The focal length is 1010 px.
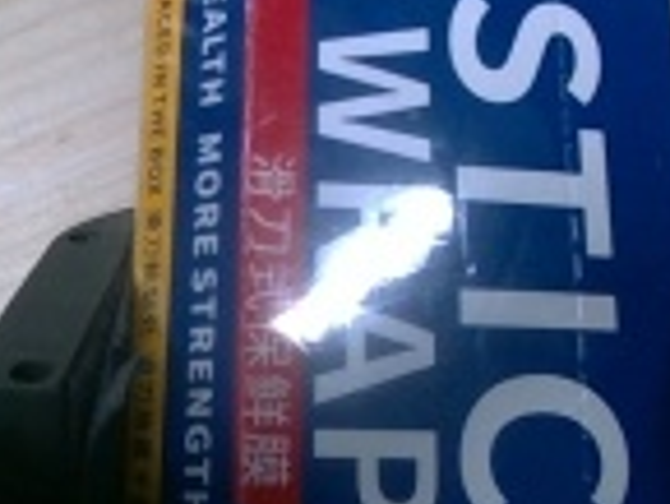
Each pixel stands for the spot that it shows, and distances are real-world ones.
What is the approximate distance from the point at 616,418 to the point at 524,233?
0.018 metres

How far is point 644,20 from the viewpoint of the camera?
0.327 feet

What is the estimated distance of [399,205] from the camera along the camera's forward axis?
89 millimetres

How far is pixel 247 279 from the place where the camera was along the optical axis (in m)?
0.086

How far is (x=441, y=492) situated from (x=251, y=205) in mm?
29

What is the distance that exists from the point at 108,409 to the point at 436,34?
0.148ft

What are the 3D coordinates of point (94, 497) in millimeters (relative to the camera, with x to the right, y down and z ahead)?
(-18, 19, 76)

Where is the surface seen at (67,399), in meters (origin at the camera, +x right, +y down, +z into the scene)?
(-0.019, 0.011, 0.072)

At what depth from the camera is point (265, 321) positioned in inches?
3.35

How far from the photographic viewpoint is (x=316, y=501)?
8.2 cm

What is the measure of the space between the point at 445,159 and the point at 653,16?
28 millimetres

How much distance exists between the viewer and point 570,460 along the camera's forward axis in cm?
8.7

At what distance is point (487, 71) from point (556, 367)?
28 mm

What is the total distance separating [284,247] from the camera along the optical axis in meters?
0.087

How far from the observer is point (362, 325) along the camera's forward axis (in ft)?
0.283

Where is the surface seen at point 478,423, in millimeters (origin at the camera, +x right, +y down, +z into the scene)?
(12, 14, 86)

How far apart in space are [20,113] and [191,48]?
11.4 centimetres

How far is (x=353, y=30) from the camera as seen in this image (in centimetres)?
9.2
